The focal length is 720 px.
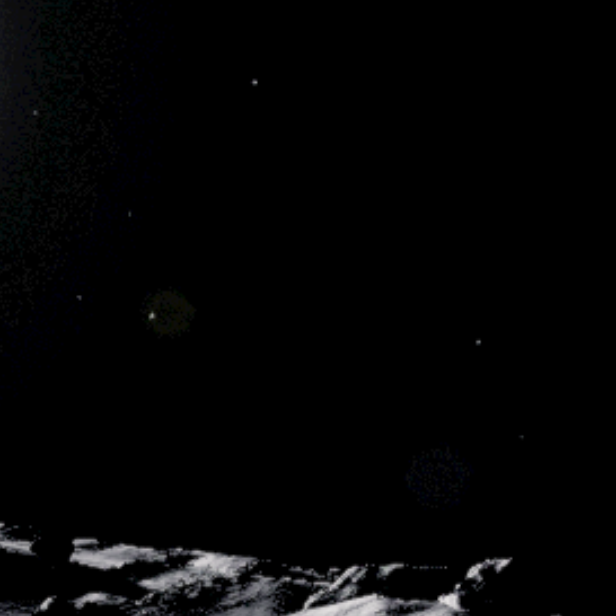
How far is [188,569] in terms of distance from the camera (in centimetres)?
5176

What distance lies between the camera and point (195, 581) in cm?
4821

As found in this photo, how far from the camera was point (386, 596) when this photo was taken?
4117cm

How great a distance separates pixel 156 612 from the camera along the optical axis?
4205cm

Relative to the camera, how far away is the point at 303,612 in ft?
132

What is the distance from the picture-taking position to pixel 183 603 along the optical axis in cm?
4319
